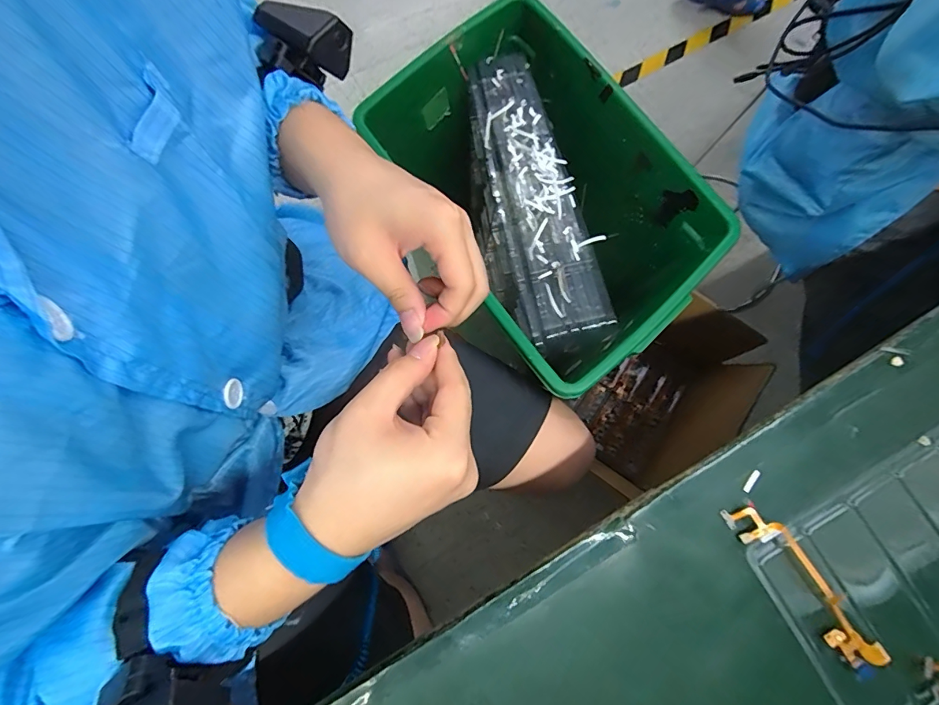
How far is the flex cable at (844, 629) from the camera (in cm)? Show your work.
Endpoints: (741, 507), (874, 666)
Actual size ≈ 14.2 cm
Apparent size = √((874 - 741)² + (666 - 507)²) = 207 px
Focal length ≈ 440 px
Distance = focal length × actual size / apparent size = 440 × 14.2 / 207 = 30.2 cm
